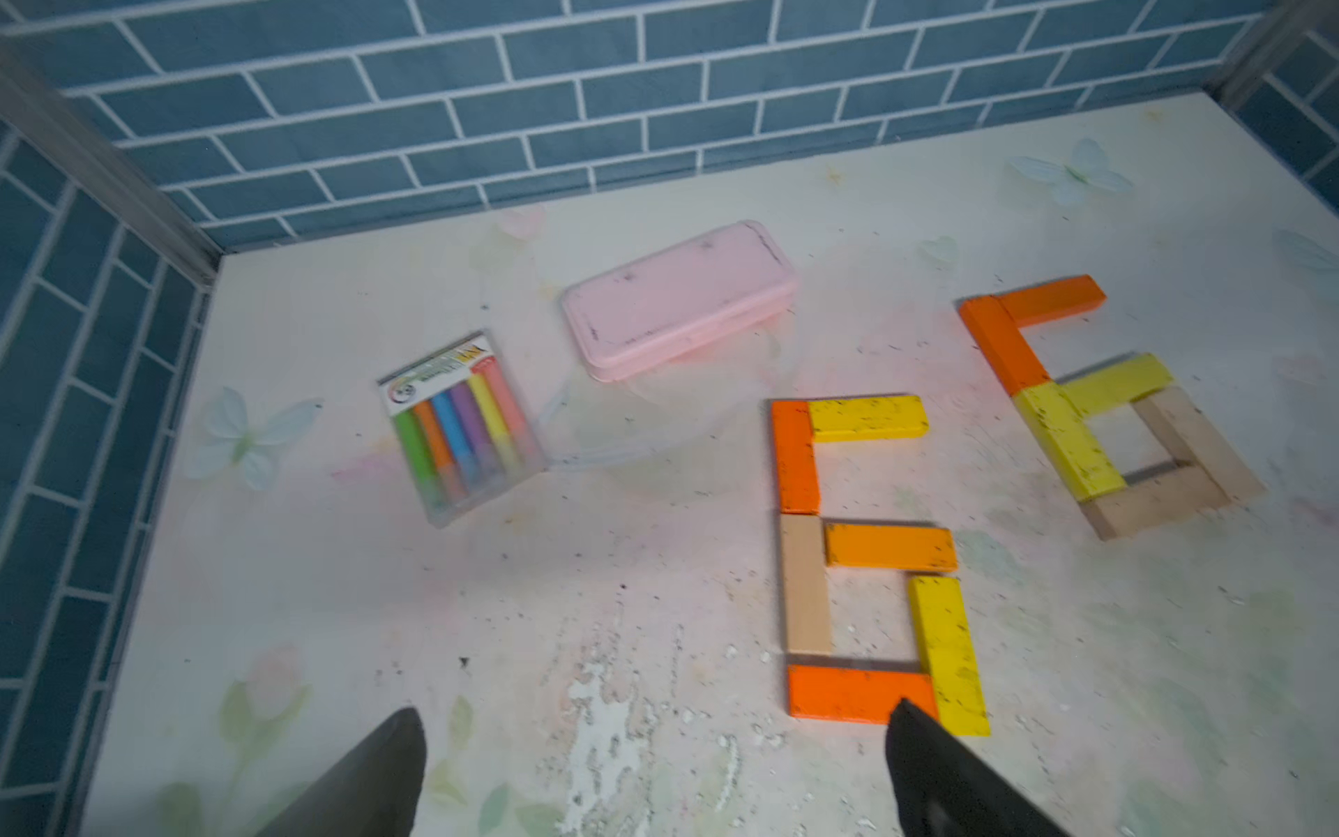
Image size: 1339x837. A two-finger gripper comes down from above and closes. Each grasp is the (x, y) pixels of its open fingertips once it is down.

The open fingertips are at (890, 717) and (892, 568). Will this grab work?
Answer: No

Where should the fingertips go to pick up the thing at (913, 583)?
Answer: [[869, 752], [885, 646]]

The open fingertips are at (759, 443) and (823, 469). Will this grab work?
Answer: Yes

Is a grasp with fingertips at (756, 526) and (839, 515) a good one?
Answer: No

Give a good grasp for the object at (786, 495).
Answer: [[748, 481], [840, 474]]

